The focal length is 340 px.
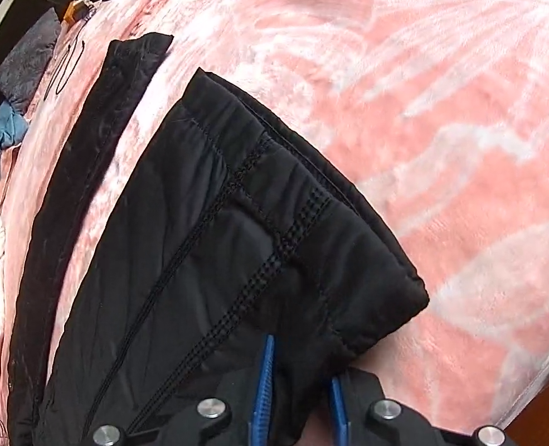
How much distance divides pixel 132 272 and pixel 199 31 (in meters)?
0.23

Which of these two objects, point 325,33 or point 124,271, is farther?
point 124,271

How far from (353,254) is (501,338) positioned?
0.197ft

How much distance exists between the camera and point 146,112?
0.950 feet

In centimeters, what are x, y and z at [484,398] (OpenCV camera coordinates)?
(7.3, 6.0, 9.1)

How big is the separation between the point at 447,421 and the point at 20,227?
35.04 inches

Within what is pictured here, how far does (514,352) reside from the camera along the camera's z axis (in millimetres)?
89

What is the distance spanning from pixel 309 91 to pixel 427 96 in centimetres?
6.3

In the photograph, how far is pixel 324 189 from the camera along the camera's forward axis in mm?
131

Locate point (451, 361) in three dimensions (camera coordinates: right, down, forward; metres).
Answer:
(0.059, 0.045, 0.096)

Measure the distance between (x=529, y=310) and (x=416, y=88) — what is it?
9.9 centimetres

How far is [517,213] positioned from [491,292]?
0.094 ft

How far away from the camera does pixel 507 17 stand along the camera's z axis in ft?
0.36

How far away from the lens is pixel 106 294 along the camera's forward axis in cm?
22.9

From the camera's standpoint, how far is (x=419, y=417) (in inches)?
2.61

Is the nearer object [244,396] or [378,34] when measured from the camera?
[244,396]

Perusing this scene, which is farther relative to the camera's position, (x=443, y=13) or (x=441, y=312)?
(x=443, y=13)

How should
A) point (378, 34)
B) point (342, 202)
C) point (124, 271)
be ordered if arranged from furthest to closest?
point (124, 271) > point (378, 34) > point (342, 202)

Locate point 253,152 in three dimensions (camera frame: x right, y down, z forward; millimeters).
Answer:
(-10, -34, 160)

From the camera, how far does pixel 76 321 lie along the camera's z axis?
0.27 m

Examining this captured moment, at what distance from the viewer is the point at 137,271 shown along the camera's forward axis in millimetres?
200

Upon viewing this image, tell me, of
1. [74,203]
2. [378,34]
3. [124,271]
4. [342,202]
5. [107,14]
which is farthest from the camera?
[107,14]

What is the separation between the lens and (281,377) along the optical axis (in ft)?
0.38
